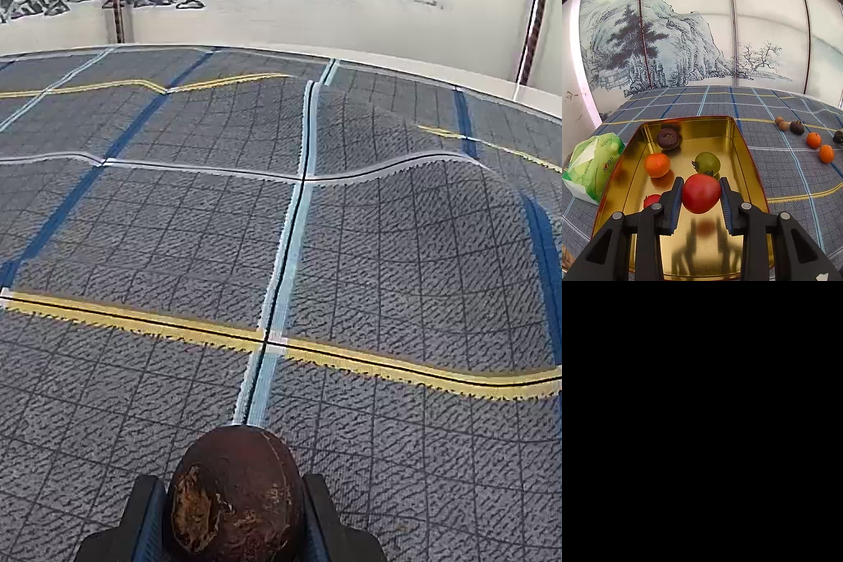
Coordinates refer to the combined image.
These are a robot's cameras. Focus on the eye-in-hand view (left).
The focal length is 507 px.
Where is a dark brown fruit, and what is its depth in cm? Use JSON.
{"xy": [237, 509], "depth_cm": 9.7}
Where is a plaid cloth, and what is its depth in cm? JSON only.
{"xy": [389, 263], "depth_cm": 18.9}
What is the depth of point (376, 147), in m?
0.22
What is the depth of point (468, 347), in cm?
15.7
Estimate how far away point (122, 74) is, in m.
0.34
